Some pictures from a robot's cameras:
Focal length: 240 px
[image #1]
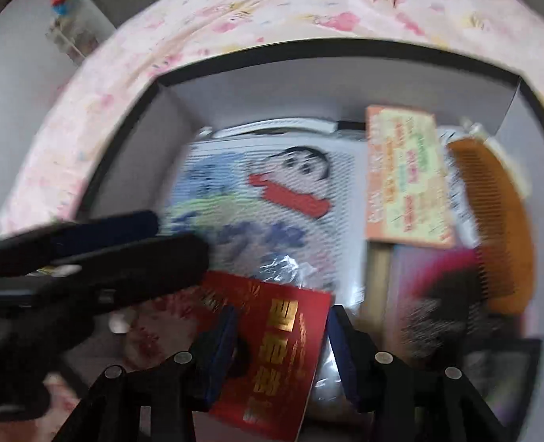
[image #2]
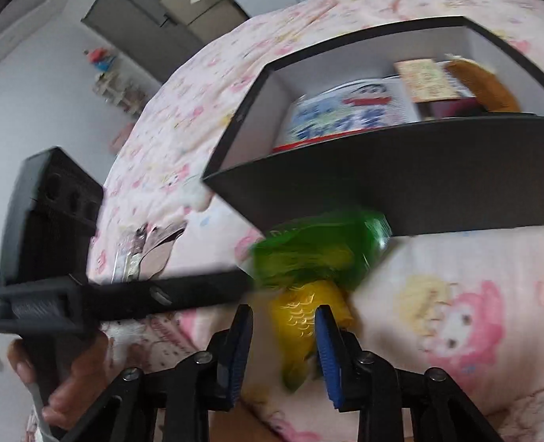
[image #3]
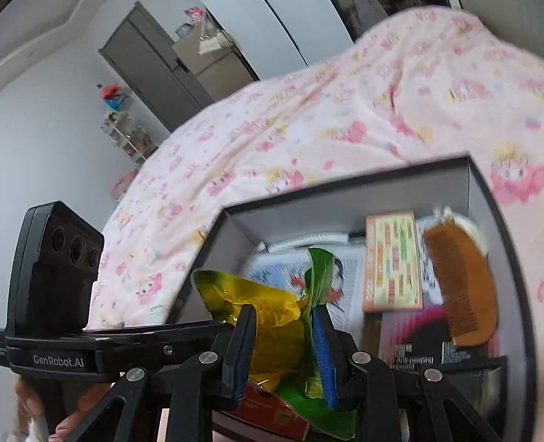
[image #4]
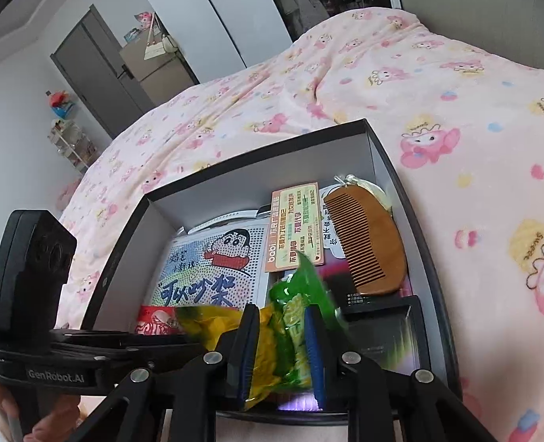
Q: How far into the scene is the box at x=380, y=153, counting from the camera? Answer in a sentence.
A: The box at x=380, y=153 sits about 186 mm away.
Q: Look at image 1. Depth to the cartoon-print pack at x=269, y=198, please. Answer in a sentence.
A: That's 198 mm.
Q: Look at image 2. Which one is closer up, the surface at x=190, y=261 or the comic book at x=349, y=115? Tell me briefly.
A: Going with the comic book at x=349, y=115.
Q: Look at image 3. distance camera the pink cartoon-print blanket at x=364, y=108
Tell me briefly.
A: Approximately 469 mm.
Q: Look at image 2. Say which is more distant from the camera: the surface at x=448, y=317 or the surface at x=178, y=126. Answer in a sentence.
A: The surface at x=178, y=126 is more distant.
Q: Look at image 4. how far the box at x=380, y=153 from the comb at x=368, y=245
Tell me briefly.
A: Roughly 79 mm in a straight line.
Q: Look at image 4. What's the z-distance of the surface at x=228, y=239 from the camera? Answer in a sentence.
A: The surface at x=228, y=239 sits about 271 mm away.
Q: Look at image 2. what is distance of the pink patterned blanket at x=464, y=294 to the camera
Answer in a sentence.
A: It's 125 mm away.
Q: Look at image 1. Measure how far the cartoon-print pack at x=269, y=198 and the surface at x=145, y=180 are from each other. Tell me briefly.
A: Approximately 134 mm.
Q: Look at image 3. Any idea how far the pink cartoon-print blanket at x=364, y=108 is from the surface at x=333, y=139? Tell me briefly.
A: ~123 mm
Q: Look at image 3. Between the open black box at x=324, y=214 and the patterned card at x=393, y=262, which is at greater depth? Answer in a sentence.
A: The more distant is the open black box.
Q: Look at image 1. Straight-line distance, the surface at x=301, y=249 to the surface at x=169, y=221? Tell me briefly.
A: Close to 132 mm.
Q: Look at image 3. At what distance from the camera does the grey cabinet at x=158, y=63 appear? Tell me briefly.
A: Somewhere near 2036 mm.
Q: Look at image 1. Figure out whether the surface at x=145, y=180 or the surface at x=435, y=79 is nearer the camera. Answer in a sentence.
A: The closer one is the surface at x=435, y=79.
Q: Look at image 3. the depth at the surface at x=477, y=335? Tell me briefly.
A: Roughly 117 mm from the viewpoint.
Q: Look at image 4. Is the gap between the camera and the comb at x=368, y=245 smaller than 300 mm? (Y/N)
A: Y
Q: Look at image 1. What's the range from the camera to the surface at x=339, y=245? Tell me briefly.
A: 165 mm.
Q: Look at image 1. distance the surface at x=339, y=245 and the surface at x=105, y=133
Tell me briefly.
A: Best guess: 508 mm.
